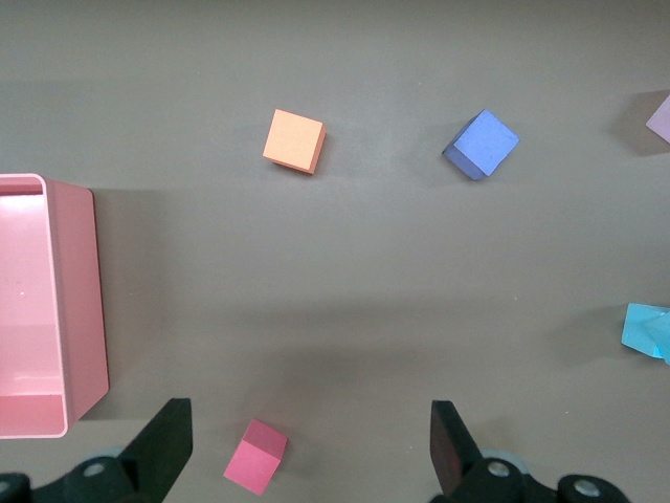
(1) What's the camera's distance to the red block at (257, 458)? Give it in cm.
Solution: I'd say 53.8cm.
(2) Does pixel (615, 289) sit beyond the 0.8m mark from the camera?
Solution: no
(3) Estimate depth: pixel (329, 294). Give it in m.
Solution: Its depth is about 0.573m.
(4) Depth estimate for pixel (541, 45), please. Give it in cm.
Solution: It's roughly 53.5cm from the lens.
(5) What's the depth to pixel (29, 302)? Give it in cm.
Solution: It's about 58.3cm away.
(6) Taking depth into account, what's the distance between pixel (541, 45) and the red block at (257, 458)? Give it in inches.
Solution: Looks like 26.3in.
